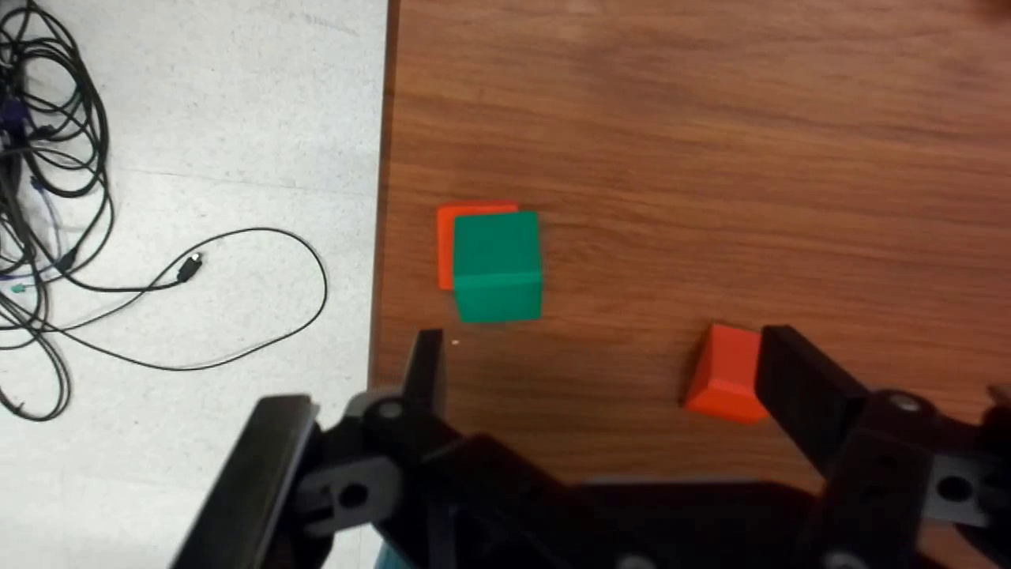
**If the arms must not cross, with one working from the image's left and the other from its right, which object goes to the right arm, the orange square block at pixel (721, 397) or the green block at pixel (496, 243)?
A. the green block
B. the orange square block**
B

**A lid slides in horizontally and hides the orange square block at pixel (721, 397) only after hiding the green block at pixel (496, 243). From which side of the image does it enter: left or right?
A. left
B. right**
A

